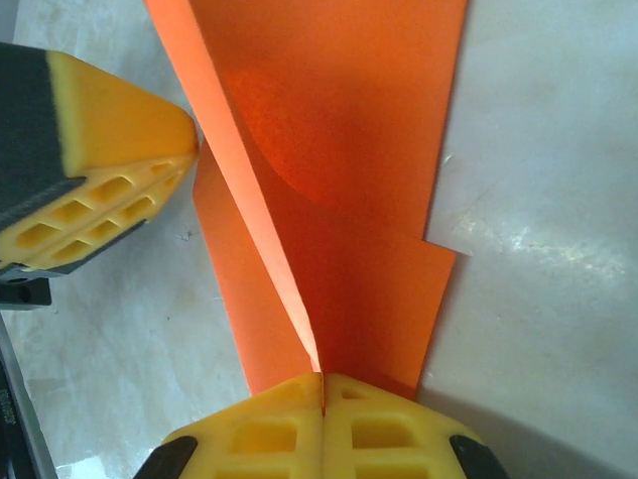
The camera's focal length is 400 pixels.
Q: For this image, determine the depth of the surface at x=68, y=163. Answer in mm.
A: It's 95 millimeters away.
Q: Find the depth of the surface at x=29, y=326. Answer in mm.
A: It's roughly 297 millimeters from the lens.
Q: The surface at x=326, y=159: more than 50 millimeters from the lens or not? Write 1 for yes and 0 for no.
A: 1
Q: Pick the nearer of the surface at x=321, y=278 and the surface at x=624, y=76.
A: The surface at x=624, y=76 is the nearer one.
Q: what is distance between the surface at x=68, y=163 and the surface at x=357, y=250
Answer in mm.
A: 73 millimeters
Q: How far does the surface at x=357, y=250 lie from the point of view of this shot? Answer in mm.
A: Close to 92 millimeters.
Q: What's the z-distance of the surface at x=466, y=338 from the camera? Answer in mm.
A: About 78 millimeters from the camera.
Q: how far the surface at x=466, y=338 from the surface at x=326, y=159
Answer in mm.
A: The distance is about 52 millimeters.
